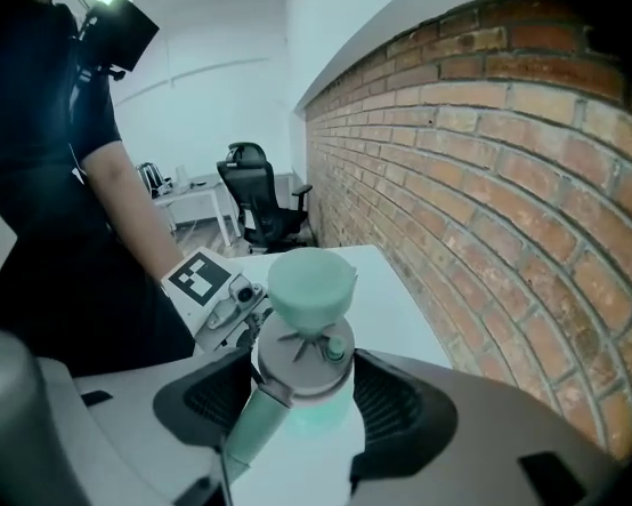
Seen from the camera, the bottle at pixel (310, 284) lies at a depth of 2.6 inches.
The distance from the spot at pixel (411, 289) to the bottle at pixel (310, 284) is 20.2 inches.
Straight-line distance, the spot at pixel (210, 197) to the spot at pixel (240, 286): 107.8 inches.
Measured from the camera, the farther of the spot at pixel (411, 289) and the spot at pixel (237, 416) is the spot at pixel (411, 289).
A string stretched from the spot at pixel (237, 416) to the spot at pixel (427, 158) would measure 22.0 inches.
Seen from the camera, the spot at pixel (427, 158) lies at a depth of 14.7 inches.
